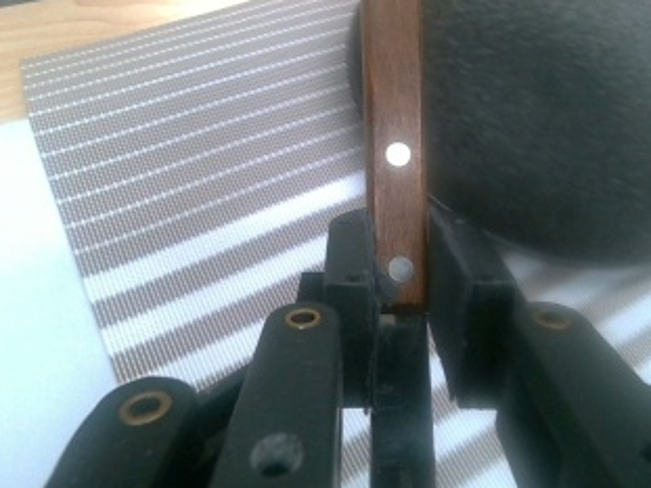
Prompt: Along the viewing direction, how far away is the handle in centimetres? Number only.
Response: 9.9

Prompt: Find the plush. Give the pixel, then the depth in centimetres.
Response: not found

